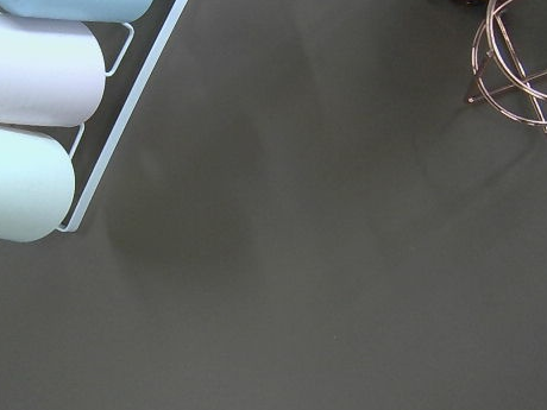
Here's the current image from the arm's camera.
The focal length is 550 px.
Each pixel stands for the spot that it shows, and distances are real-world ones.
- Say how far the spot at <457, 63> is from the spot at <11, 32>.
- 29.7 cm
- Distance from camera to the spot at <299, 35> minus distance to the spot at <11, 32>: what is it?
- 11.5 cm
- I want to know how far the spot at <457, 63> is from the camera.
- 40.3 cm
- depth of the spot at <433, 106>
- 40.5 cm
